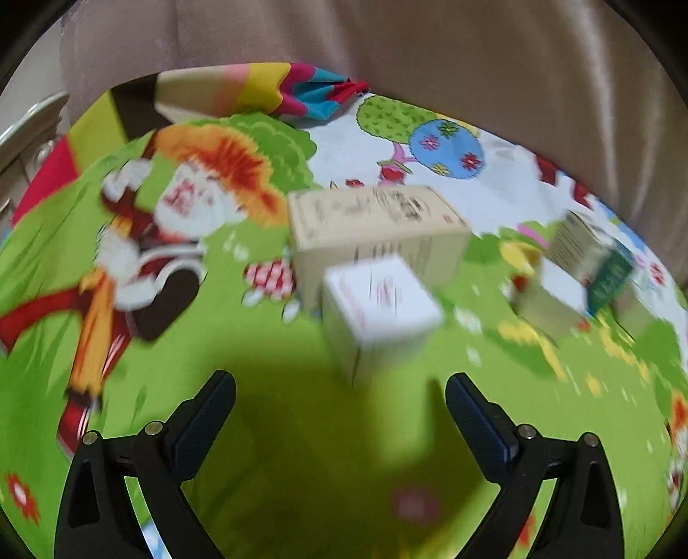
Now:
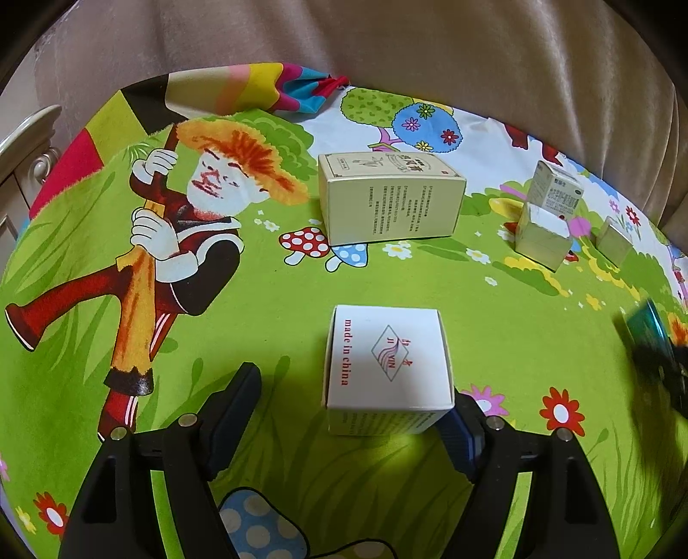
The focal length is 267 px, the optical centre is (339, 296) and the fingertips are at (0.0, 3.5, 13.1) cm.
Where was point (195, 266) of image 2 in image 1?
[153, 294]
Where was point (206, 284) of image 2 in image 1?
[161, 314]
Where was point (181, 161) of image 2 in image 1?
[155, 173]
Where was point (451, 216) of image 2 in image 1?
[444, 268]
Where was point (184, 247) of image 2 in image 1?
[145, 270]
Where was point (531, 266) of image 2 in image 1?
[530, 337]
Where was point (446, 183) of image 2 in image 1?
[442, 237]
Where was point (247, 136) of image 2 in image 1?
[236, 144]
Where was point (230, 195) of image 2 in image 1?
[202, 214]
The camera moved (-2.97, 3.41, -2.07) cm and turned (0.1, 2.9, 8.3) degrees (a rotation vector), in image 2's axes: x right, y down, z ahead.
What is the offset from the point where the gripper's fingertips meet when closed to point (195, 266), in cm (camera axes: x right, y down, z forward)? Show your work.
Same point in image 1: (153, 294)
Lens distortion: too large to triangulate
Depth by eye ≈ 14.9 cm
Right of the camera ≈ -9.0 cm
Down from the camera ≈ -1.9 cm
Offset = (right, down, depth) - fingertips = (-9.0, -1.9, 14.9) - (0.0, 3.5, 13.1) = (-9.0, -5.4, 1.8) cm
If I closed now, would that point be between the fingertips? no
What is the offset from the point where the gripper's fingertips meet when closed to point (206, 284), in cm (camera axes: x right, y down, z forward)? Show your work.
Same point in image 1: (161, 314)
Lens distortion: too large to triangulate
Depth by eye ≈ 14.9 cm
Right of the camera ≈ -8.2 cm
Down from the camera ≈ -0.7 cm
Offset = (right, down, depth) - fingertips = (-8.2, -0.7, 14.9) - (0.0, 3.5, 13.1) = (-8.2, -4.2, 1.8) cm
If I closed now, would that point be between the fingertips? no
